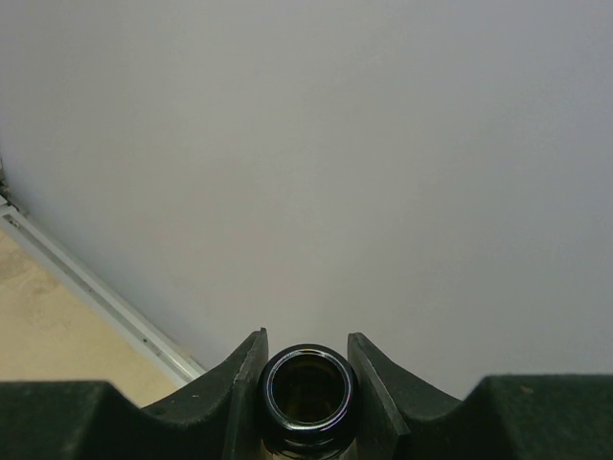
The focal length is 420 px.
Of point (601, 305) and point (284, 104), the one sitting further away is point (284, 104).
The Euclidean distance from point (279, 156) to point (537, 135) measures 175 mm.
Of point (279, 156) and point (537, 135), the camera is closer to point (537, 135).
